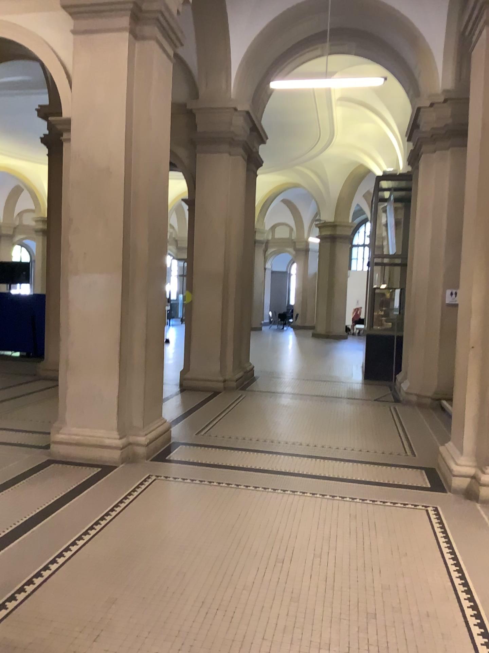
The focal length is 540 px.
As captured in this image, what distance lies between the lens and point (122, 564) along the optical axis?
10.3 feet

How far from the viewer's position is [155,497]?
4.15 m

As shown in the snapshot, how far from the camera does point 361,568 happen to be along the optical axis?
10.5 feet

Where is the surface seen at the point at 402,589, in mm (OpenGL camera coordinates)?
(875, -1485, -2986)

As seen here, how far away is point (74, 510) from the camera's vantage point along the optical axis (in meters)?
3.84

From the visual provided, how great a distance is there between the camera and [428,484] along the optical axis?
4695mm

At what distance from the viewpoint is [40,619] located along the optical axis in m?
2.58

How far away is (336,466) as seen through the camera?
4941 millimetres

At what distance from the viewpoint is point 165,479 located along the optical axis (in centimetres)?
453

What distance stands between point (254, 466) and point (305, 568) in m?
1.75

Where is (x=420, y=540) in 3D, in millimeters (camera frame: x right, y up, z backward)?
(1174, -1468, -3600)

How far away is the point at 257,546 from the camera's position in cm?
342

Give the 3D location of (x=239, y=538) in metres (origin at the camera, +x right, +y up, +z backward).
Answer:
(-0.03, -1.42, -3.52)

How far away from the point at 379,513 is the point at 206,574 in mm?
1579
